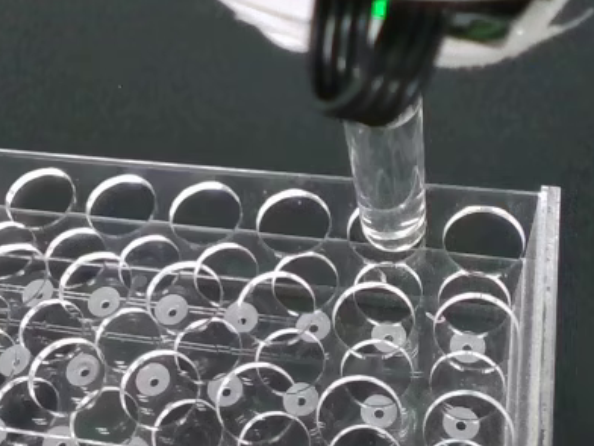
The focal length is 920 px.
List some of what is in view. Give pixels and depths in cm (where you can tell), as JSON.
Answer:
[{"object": "tube", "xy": [387, 182]}, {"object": "rack", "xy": [132, 366], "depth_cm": 29.3}]

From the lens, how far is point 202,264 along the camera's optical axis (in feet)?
0.993

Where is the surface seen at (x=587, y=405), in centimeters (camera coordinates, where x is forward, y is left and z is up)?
(27.6, -8.4, -5.3)

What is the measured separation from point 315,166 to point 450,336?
3.22 inches

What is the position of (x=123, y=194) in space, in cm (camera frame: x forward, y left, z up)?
(32.0, 6.1, 1.0)

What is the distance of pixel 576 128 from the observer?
0.326 meters

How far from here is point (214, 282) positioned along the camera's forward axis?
302 millimetres

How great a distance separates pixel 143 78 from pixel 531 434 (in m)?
0.216

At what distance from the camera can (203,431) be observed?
0.920ft

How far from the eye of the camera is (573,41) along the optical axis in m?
0.346

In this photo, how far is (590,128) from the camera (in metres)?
0.325

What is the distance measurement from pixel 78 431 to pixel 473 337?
12.4cm

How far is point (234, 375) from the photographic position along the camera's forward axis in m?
0.288

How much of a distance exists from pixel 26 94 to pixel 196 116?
71 mm

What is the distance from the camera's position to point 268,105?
0.345 m

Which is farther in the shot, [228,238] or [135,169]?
[228,238]

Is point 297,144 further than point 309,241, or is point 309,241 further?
point 297,144

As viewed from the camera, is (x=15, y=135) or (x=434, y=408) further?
(x=15, y=135)
